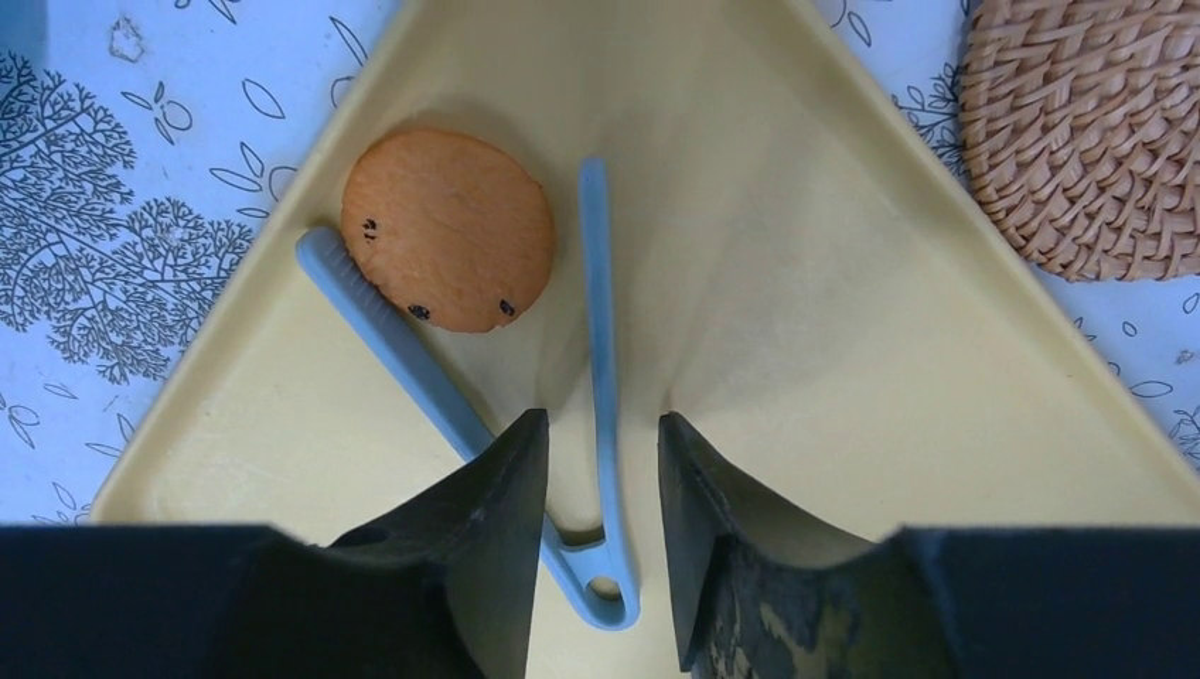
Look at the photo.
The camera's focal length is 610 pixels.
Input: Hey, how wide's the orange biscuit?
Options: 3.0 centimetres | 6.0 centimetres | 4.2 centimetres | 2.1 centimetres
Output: 4.2 centimetres
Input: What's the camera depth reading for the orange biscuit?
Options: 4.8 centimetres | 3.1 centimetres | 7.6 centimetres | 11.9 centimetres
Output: 11.9 centimetres
